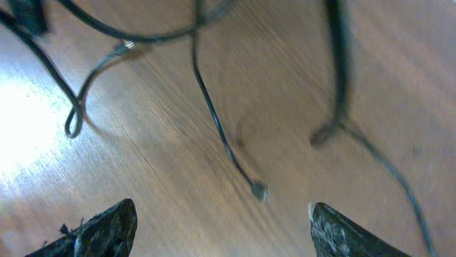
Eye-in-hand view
What lateral correction lines the TCP up with the small plug at (260, 189)? In cm, please. Use signs: + is right.
4.4
How much further along its pointing direction must the tool tip go to reach the level of the small plug at (260, 189)? In cm, please.
16.8
